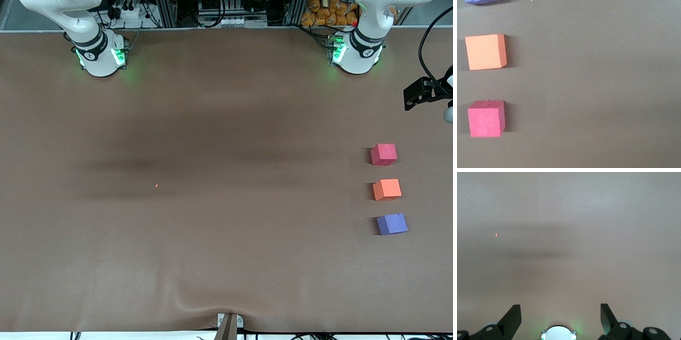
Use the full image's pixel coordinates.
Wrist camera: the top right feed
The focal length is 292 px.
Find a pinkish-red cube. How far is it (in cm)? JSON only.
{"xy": [485, 119], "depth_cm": 56.0}
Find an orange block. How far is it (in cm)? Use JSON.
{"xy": [485, 52], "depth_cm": 51.9}
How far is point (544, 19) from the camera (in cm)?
56.0
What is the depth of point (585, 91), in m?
0.596
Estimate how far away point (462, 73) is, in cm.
59.5
